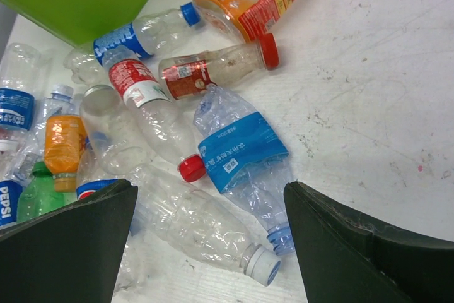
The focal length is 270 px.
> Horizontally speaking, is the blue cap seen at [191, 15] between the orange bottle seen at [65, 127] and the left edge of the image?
no
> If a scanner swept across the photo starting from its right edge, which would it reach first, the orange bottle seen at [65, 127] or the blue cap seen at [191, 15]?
the blue cap
